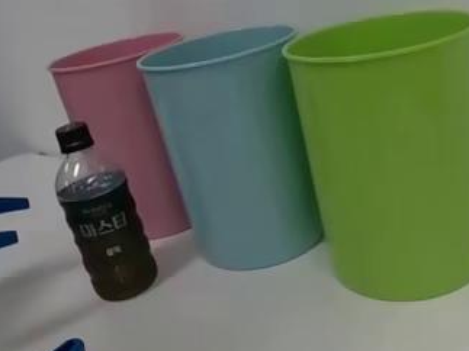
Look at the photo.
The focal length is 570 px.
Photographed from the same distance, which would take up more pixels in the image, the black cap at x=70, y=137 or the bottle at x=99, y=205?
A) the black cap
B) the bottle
B)
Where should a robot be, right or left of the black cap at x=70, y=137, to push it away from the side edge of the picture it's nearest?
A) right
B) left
B)
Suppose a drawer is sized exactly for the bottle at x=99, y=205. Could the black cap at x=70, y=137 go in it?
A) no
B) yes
B)
